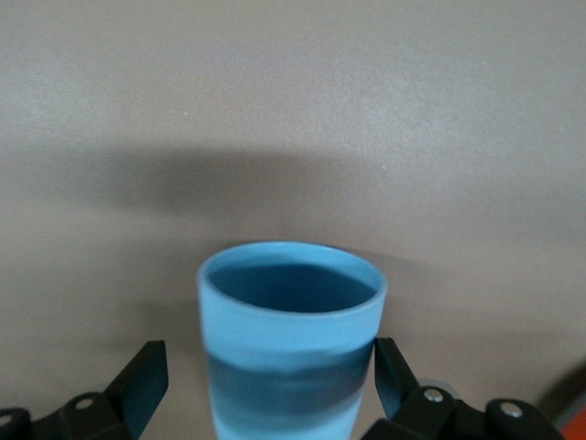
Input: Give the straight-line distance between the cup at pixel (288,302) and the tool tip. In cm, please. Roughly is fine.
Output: 3
